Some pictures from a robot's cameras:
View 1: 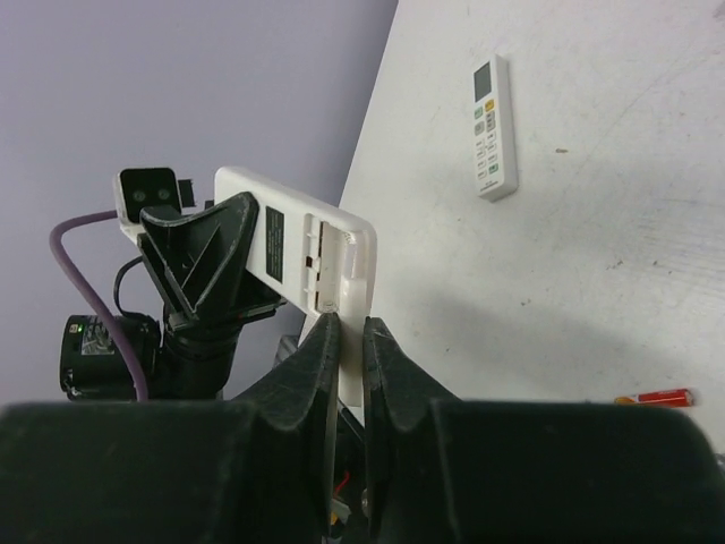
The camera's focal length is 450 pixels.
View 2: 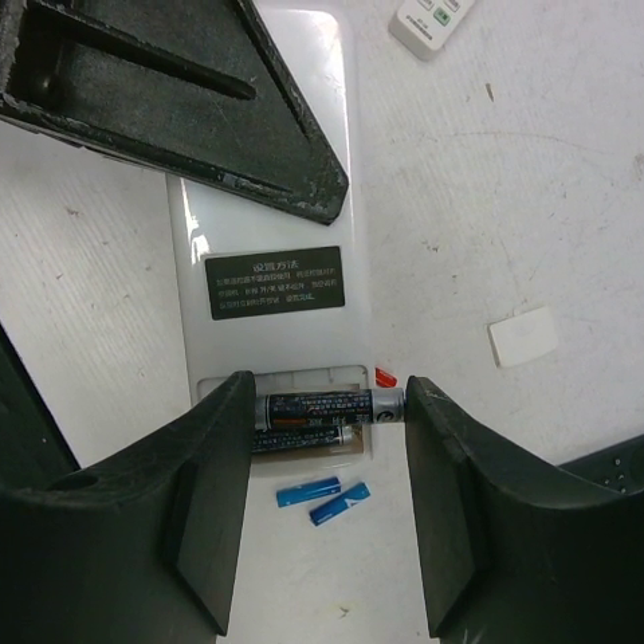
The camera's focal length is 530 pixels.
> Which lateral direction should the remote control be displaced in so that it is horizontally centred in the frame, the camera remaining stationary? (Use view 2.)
left
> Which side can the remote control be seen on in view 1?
right
